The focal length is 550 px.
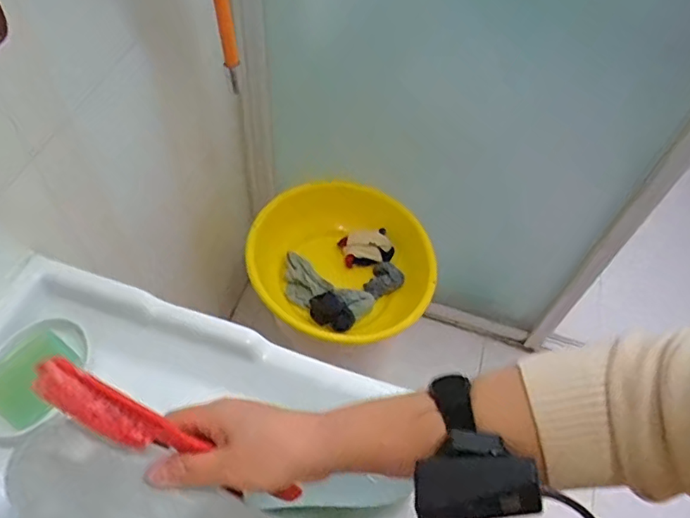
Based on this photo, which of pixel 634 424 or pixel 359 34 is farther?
pixel 359 34

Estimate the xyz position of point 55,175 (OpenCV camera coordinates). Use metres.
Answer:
(-0.323, -0.093, 0.615)

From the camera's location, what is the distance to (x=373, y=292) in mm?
1115

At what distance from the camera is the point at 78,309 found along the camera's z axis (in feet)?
1.886

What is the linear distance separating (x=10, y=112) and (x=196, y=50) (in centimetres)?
43.1

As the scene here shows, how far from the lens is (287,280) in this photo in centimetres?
109.6

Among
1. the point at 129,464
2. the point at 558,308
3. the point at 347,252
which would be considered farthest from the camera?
the point at 558,308

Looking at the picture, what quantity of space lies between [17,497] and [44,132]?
383 mm

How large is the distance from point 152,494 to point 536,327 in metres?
1.259

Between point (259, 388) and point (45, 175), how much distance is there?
329mm

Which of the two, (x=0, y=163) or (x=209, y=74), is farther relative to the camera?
(x=209, y=74)

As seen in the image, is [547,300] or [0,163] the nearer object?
[0,163]

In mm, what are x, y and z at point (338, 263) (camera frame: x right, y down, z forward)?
(-14, 9, 1160)

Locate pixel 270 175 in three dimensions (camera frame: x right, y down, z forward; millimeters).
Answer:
(-165, -184, 1213)

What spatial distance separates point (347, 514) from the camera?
19.47 inches

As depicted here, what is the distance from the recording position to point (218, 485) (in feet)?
1.249

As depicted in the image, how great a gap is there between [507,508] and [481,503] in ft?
0.045

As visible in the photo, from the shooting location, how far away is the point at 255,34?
0.936 metres

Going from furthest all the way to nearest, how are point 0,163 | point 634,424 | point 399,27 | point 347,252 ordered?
point 347,252, point 399,27, point 0,163, point 634,424

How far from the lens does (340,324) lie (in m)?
1.045

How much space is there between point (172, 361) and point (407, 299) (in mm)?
557

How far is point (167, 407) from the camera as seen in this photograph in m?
0.583

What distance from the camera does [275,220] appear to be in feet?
3.778
